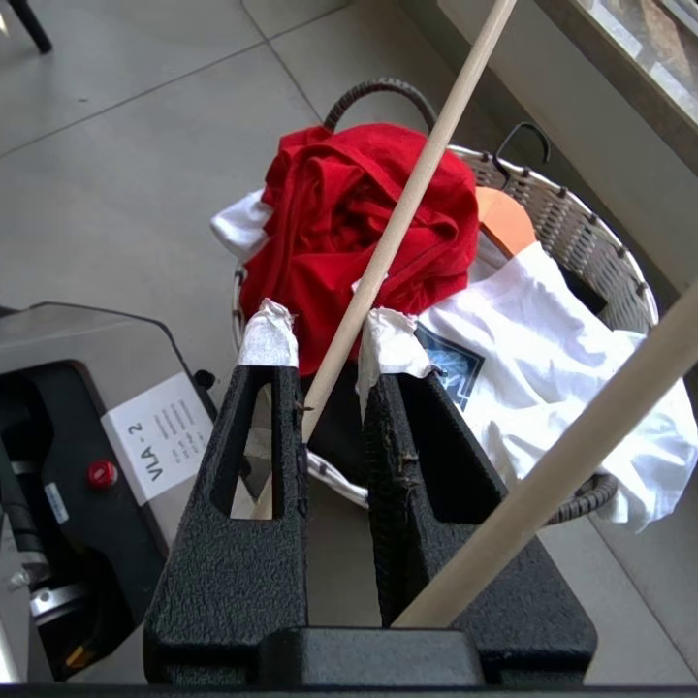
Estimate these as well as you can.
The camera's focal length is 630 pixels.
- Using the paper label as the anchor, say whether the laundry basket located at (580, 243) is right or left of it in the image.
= right
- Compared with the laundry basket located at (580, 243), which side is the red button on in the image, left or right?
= left
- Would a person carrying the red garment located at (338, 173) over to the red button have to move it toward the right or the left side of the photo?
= left
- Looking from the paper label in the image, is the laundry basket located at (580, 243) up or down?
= up
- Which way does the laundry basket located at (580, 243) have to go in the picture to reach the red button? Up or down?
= down
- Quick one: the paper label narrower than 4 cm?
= no
